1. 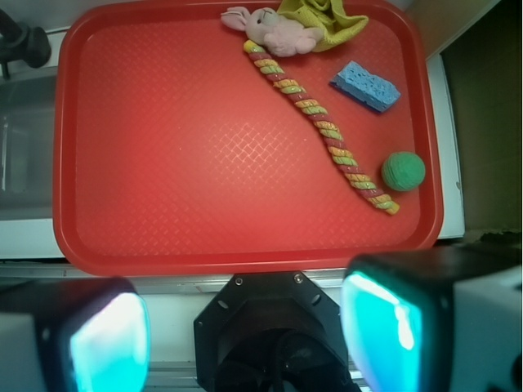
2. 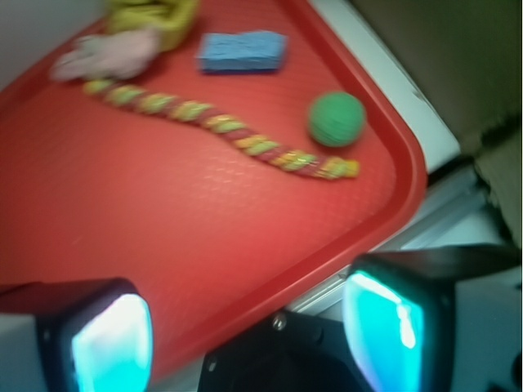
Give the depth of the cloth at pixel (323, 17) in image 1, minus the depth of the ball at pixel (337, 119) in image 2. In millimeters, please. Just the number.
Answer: 92
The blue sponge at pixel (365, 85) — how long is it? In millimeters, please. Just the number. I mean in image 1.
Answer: 68
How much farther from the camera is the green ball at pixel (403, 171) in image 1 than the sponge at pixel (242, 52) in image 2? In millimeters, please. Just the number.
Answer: 39
